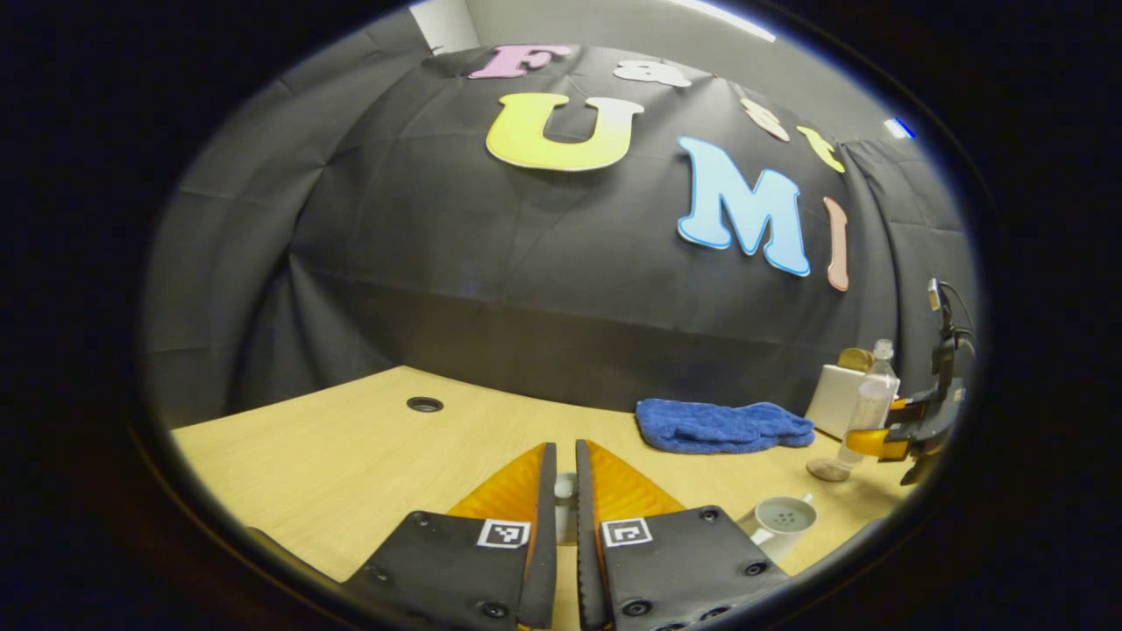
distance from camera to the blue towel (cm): 36.2
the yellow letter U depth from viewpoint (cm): 46.0
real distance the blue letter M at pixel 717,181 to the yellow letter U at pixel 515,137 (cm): 44.7
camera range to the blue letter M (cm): 46.7
